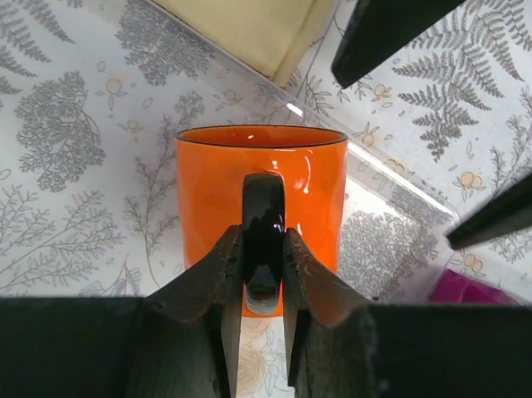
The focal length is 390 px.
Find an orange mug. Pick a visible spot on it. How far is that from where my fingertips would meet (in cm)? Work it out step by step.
Where the fingertips would meet: pixel (262, 236), depth ≈ 14.9 cm
Orange mug: pixel (293, 173), depth ≈ 16.0 cm
Ahead = object depth - fingertip depth = 16.0 - 14.9 = 1.1 cm
Right of the fingertips ≈ 1.3 cm
Down from the fingertips ≈ -2.4 cm
Total distance = √(ahead² + right² + down²) = √(1.1² + 1.3² + (-2.4)²) = 2.9 cm
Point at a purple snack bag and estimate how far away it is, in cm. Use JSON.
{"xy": [459, 290], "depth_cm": 24.2}
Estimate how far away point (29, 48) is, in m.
0.23
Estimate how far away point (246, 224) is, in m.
0.13
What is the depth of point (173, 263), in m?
0.26
